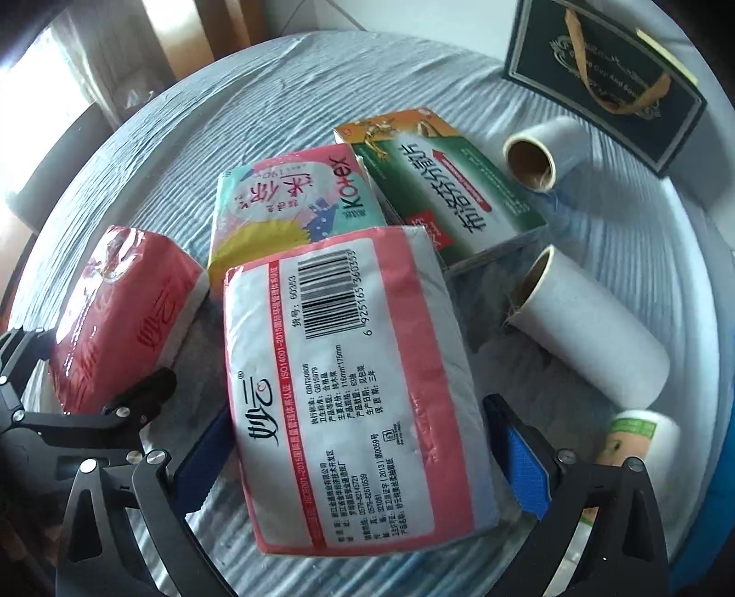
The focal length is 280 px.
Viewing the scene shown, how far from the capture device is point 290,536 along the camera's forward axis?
0.072 meters

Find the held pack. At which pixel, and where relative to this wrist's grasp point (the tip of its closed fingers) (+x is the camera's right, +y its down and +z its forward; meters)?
[128, 312], offset (-0.114, -0.037, -0.027)

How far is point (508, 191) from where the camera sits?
15.0 cm

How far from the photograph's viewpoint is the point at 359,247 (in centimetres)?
10.2

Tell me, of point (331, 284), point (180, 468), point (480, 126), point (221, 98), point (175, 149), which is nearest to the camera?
point (180, 468)

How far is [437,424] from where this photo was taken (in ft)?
0.263

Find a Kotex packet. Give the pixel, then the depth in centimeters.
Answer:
[294,202], 12.0 centimeters

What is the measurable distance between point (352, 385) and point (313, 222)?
7.0 cm

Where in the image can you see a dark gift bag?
(606, 78)

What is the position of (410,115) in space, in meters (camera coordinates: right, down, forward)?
(0.038, -0.157, 0.181)

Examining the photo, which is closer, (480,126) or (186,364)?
(186,364)

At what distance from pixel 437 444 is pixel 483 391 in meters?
0.063

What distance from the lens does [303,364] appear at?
90mm

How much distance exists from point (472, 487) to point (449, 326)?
5.4 centimetres

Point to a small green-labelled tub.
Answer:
(642, 436)

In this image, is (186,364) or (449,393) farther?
(186,364)

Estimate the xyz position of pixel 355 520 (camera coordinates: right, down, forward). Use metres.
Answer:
(-0.002, 0.065, 0.073)

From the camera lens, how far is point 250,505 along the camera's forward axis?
0.078 meters

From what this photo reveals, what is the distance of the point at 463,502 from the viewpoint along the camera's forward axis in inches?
2.81

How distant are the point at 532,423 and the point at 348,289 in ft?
0.381

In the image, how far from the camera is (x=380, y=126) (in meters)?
0.176
